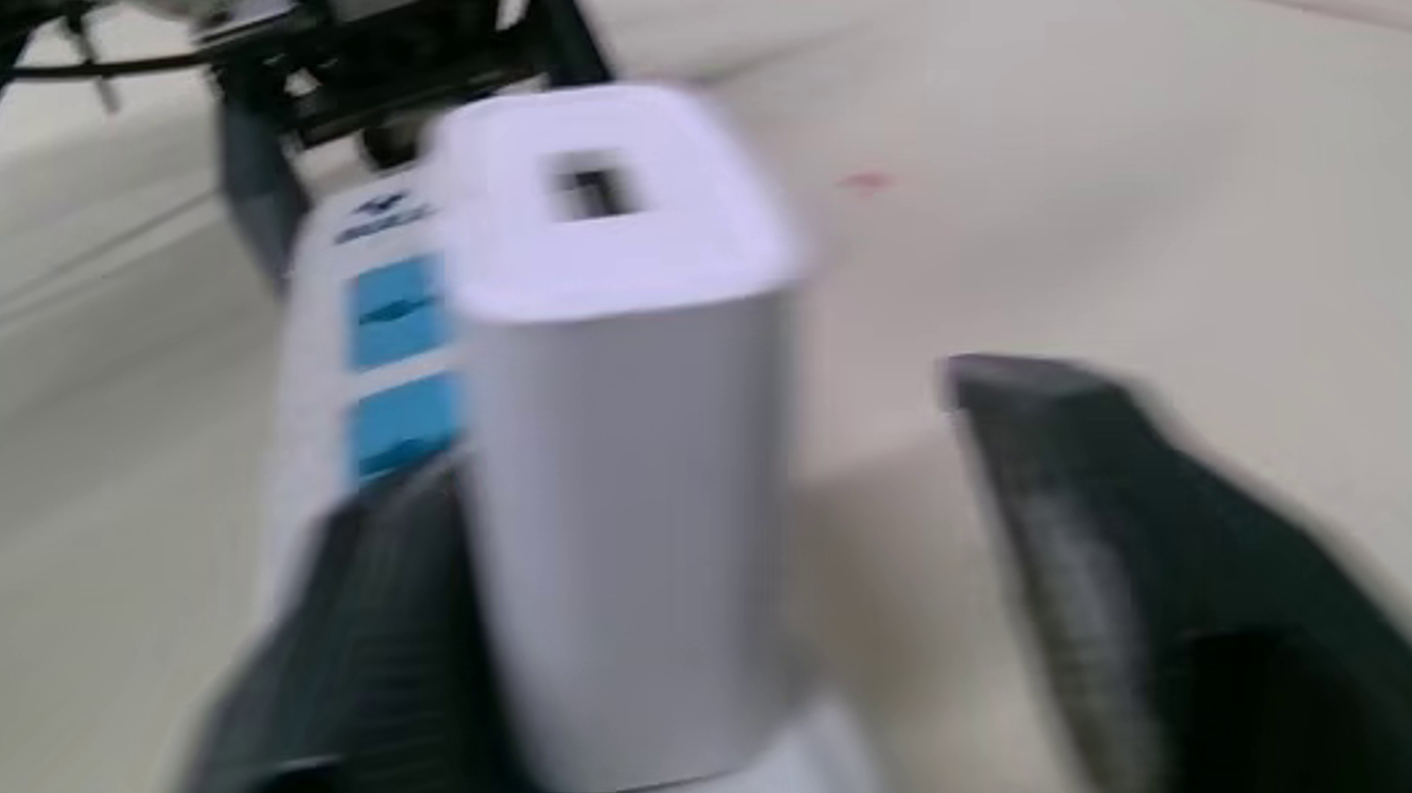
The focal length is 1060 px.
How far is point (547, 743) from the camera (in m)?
0.078
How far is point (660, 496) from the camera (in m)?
0.069
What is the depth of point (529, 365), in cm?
6.4
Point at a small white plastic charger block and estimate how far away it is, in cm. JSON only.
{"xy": [625, 258], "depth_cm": 6.6}
